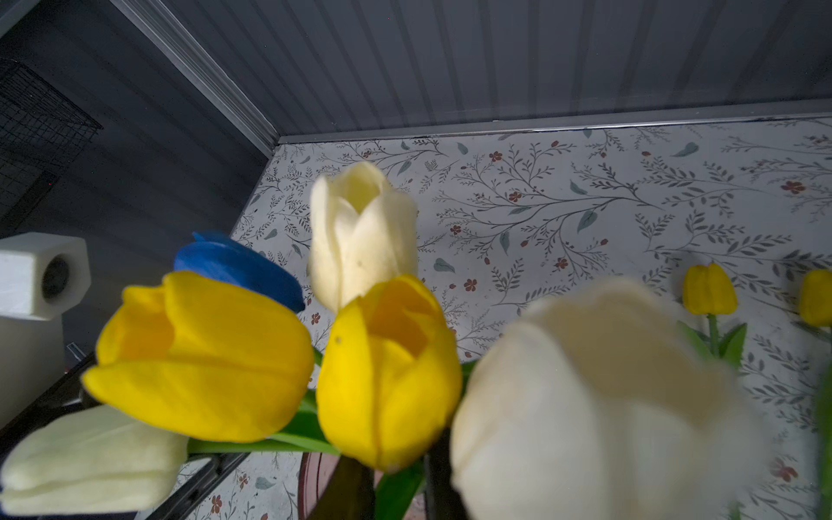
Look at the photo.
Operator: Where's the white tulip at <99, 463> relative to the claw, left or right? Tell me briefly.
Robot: Hmm, left.
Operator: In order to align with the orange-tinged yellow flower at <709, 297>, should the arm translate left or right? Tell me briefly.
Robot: Right, as far as I can tell.
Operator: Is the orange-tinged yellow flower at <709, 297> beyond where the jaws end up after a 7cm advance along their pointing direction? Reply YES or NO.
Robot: YES.
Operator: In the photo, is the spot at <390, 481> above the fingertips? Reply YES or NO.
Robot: NO.
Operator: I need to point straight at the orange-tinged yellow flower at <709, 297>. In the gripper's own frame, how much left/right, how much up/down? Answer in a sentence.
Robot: Go 26.4cm to the right and 5.5cm down.
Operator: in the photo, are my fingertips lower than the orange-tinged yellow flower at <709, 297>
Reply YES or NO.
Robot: YES.
